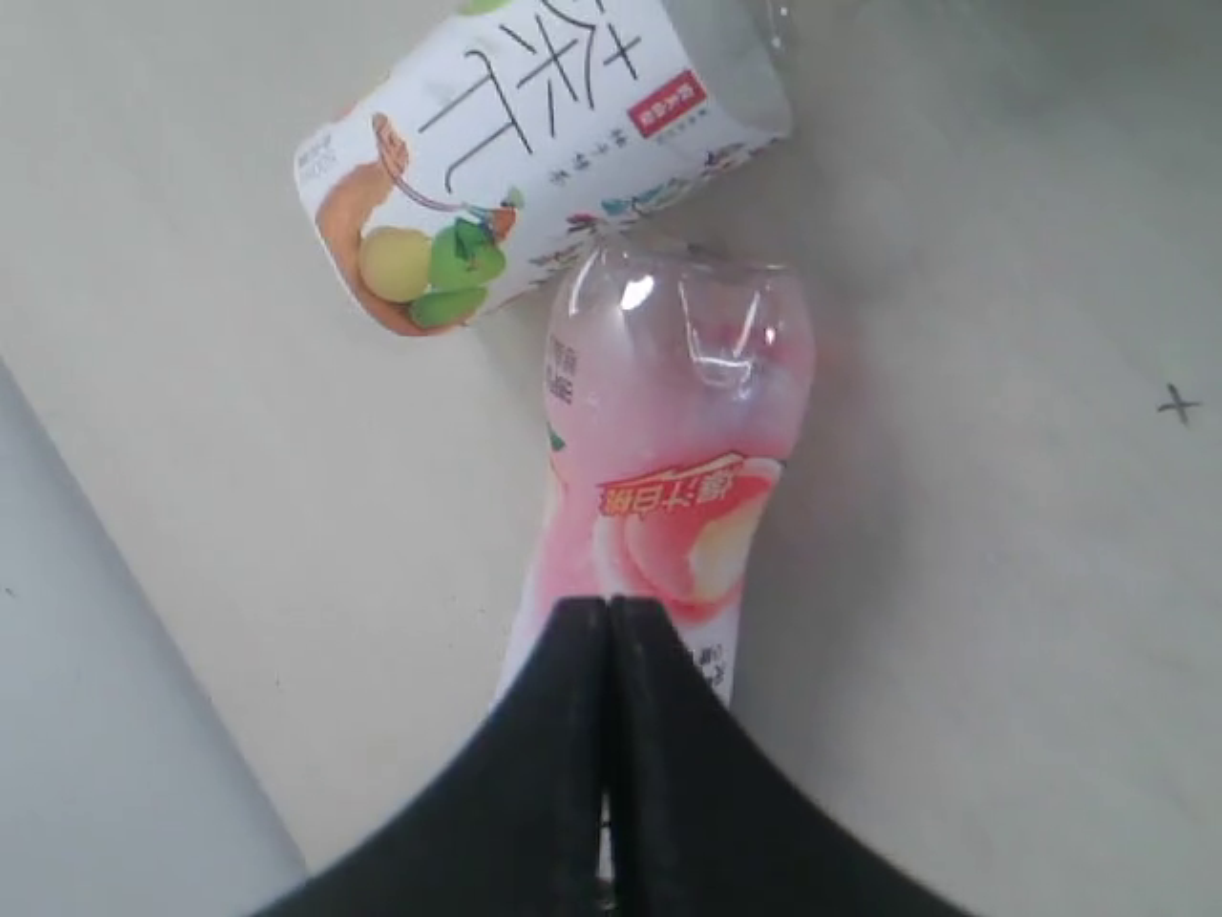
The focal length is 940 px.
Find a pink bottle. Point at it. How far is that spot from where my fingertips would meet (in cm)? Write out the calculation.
Where the fingertips would meet: pixel (621, 666), depth ≈ 12.0 cm
Pink bottle: pixel (680, 352), depth ≈ 20.7 cm
Ahead = object depth − fingertip depth = 20.7 − 12.0 = 8.7 cm
Right of the fingertips ≈ 1.4 cm
Down from the fingertips ≈ -4.6 cm
Distance = √(ahead² + right² + down²) = √(8.7² + 1.4² + (-4.6)²) = 9.9 cm
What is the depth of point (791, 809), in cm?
7.3
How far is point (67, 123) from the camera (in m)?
0.38
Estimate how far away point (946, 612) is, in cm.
25.3
